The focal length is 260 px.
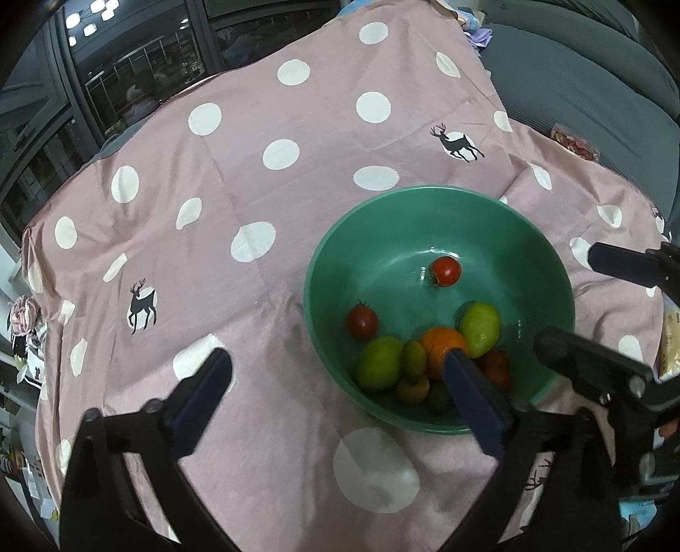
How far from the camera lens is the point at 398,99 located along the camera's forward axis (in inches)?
16.22

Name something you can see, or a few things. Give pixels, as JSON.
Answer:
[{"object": "sofa", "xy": [587, 85]}]

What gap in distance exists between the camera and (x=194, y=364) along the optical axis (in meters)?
0.21

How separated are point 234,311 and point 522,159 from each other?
1.905 feet

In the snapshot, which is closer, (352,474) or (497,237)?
(352,474)

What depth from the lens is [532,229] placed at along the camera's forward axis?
17.8 centimetres

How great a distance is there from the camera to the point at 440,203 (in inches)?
9.06

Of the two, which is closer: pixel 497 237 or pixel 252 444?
pixel 252 444

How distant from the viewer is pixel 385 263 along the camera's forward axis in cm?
25.9

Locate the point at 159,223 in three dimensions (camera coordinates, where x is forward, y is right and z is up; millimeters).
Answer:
(408, -352, 104)

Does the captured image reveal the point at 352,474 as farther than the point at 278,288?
No

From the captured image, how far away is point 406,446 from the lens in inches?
6.30

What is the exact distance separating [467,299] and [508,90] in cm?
56.6

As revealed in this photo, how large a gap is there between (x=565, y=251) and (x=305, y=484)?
39.9 centimetres

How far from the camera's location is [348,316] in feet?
0.74

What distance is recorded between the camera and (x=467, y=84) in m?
0.38

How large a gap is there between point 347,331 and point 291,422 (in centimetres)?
9.3

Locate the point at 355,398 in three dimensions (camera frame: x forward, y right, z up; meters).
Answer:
(0.133, 0.008, -0.067)
